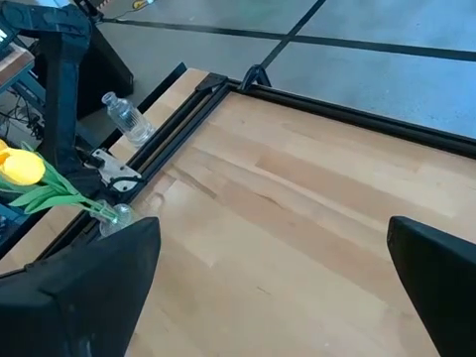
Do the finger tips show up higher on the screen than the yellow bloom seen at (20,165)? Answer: No.
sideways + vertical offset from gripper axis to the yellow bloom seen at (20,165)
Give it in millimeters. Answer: You'd move 287 millimeters left and 69 millimeters down.
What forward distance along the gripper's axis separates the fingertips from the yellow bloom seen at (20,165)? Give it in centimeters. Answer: 27.4 centimeters or so.
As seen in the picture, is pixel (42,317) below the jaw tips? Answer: Yes.
